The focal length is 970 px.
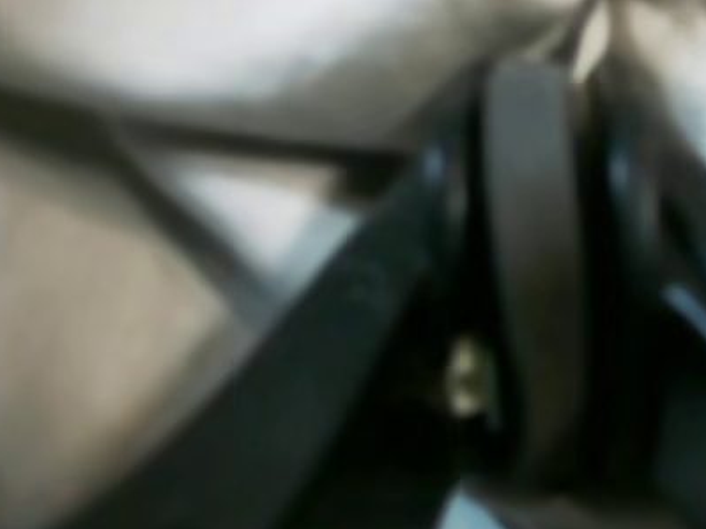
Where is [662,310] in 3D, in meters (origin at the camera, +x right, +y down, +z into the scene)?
(0.028, 0.004, 0.086)

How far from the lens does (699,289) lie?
0.268ft

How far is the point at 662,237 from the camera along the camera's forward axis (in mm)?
88

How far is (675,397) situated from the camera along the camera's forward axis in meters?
0.087

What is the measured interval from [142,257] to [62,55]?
0.028m

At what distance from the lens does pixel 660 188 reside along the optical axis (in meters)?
0.091

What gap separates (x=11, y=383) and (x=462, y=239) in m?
0.070

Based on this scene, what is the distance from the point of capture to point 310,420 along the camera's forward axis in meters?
0.072

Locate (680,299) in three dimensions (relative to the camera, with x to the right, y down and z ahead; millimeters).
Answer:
(29, 3, 83)

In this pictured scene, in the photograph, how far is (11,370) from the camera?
0.138 m

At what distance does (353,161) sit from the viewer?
0.415ft

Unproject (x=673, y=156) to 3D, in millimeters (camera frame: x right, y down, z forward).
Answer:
(33, -11, 95)

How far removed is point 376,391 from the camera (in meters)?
0.077

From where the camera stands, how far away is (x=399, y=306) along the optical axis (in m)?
0.083
